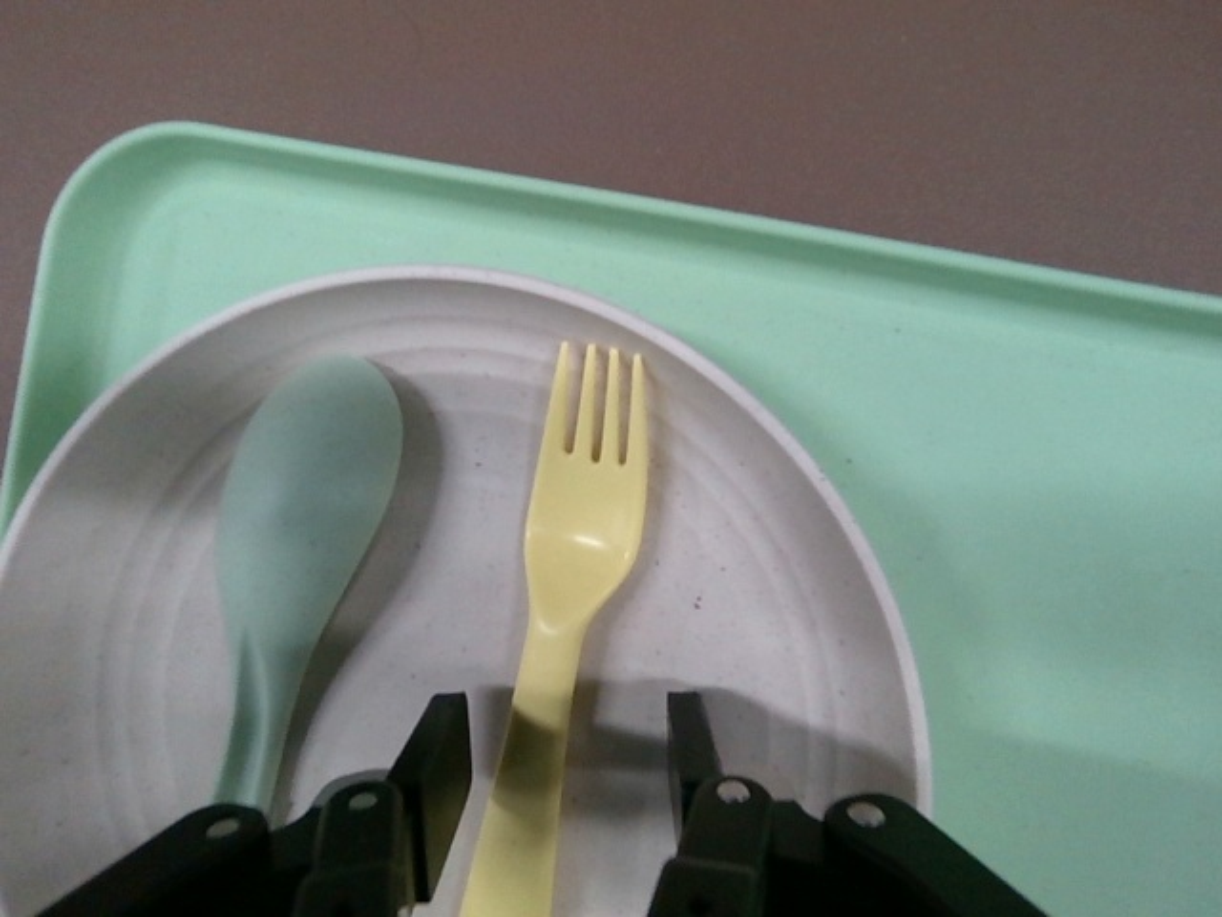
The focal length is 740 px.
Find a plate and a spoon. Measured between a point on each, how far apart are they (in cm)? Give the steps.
Plate: pixel (757, 602), depth: about 15.3 cm
Spoon: pixel (308, 491), depth: about 15.4 cm
Offset in the image plane: about 9.6 cm
Depth offset = 15.4 - 15.3 = 0.1 cm
Distance = sqrt(offset in the image plane^2 + depth offset^2) = sqrt(9.6^2 + 0.1^2) = 9.6 cm
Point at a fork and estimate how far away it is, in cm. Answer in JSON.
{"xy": [587, 497], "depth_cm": 15.1}
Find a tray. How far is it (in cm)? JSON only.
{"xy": [1012, 421], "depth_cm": 15.6}
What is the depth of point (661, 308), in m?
0.164
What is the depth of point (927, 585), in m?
0.158
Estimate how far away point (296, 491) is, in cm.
15.4
